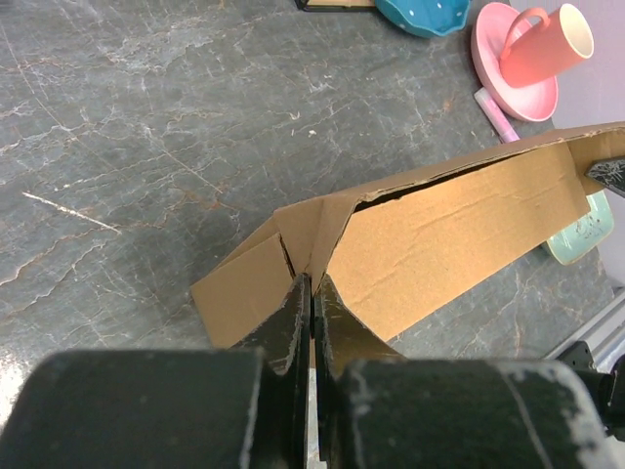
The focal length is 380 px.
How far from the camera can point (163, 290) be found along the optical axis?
300mm

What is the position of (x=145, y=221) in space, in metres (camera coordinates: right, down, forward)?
(-0.137, -0.011, 0.303)

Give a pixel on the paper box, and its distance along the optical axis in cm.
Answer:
(439,244), 20.0 cm

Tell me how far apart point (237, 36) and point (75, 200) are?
22.2cm

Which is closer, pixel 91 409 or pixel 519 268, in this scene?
pixel 91 409

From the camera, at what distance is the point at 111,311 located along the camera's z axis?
279 mm

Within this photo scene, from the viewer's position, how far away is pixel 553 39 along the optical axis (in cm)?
51.7

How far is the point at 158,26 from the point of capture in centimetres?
34.0

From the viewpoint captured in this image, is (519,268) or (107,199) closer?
(107,199)

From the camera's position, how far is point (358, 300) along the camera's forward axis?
6.68 inches

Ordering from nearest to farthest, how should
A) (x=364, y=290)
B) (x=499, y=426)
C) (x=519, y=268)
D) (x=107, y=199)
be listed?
(x=499, y=426)
(x=364, y=290)
(x=107, y=199)
(x=519, y=268)

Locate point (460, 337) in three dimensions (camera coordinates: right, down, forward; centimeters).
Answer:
(16.7, 12.0, 44.8)

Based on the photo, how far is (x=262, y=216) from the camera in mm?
355

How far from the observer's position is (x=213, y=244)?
326mm

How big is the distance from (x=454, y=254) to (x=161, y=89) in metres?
0.280

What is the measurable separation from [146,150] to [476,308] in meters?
0.404

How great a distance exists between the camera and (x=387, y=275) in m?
0.180

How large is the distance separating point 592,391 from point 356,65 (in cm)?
47.8
